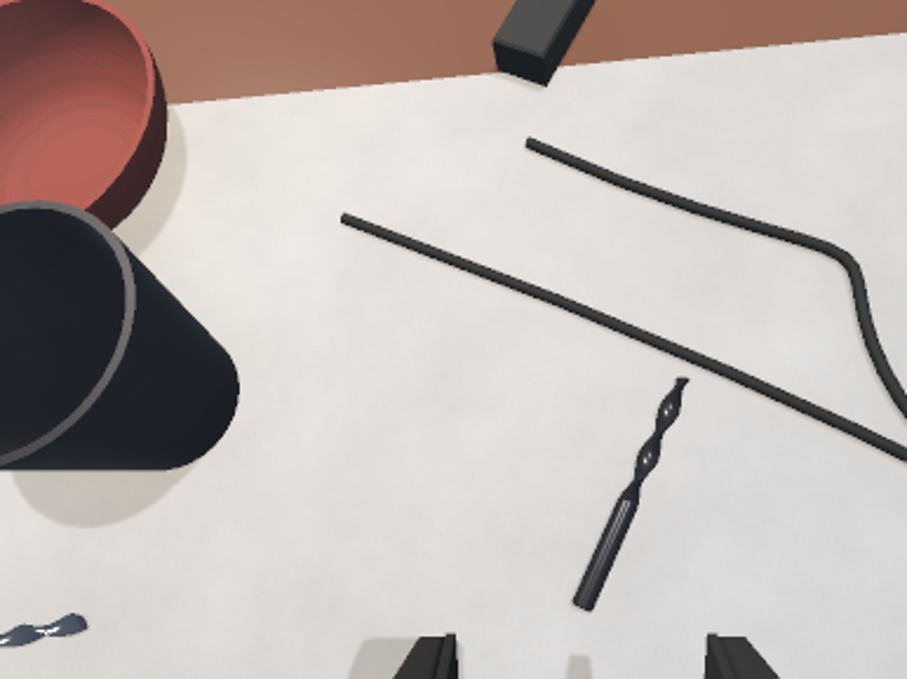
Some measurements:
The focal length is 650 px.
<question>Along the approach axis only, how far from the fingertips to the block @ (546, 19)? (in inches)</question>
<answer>Close to 9 in.</answer>
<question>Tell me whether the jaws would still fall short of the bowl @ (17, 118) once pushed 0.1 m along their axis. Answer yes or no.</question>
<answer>Yes.</answer>
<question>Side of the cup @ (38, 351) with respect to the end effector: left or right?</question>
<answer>It's left for the cup @ (38, 351).</answer>
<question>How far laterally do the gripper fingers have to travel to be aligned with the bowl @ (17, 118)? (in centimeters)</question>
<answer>Maybe 27 cm to the left.</answer>
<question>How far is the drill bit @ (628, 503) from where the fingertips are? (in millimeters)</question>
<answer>Around 124 mm, I'd say.</answer>
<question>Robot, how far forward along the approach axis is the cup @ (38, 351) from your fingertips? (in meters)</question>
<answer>0.14 m along the approach axis.</answer>
